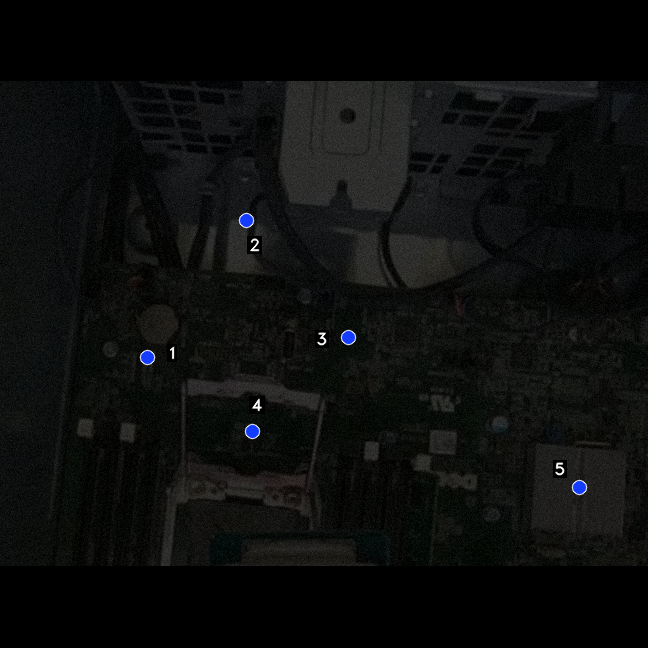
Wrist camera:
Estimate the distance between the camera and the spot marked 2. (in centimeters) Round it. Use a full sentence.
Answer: From the lens, the spot marked 2 is about 34 cm away.
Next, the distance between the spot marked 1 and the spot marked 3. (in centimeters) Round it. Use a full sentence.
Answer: As the crow flies, the spot marked 1 to the spot marked 3 is 10 cm.
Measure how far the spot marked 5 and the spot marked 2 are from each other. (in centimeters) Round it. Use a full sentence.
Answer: The spot marked 5 and the spot marked 2 are 21 cm apart.
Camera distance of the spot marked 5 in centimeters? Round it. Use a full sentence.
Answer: From the lens, the spot marked 5 is about 30 cm away.
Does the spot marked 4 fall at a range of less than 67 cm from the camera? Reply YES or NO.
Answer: YES
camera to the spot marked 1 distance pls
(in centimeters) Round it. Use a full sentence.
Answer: The picture puts the spot marked 1 at a depth of 31 cm.
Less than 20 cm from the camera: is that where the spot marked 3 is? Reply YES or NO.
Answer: NO
